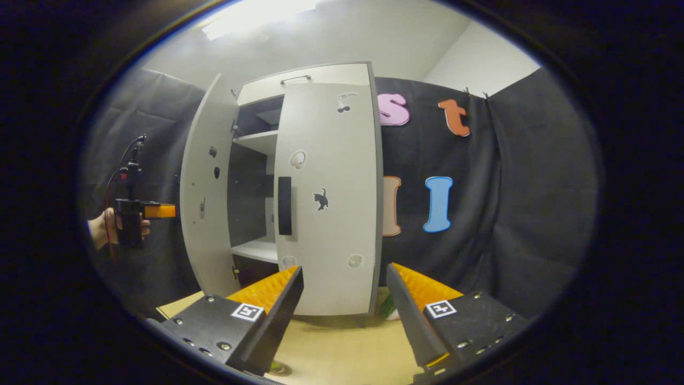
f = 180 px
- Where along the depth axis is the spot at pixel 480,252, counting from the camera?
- 75.7 cm
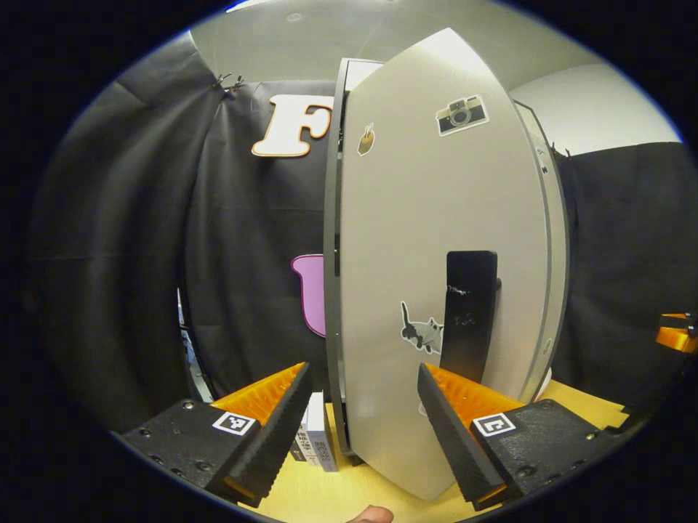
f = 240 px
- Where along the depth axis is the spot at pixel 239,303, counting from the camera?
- 60.7 cm
